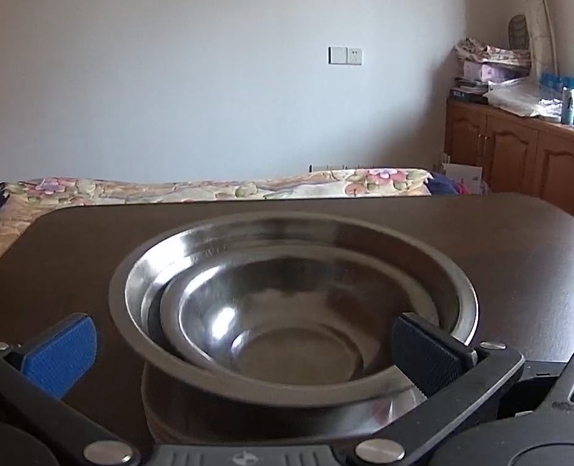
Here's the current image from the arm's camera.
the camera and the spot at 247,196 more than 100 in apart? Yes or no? No.
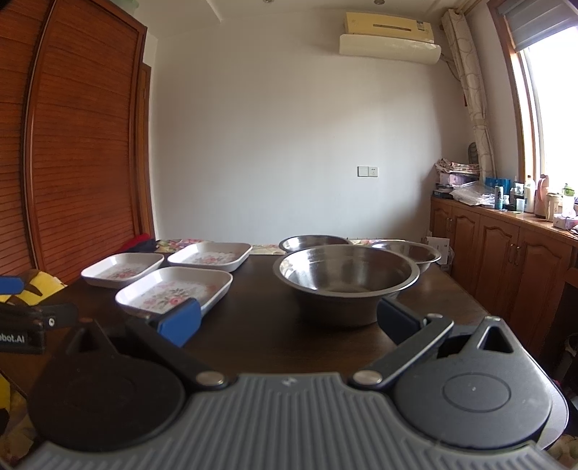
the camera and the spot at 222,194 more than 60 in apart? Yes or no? Yes.
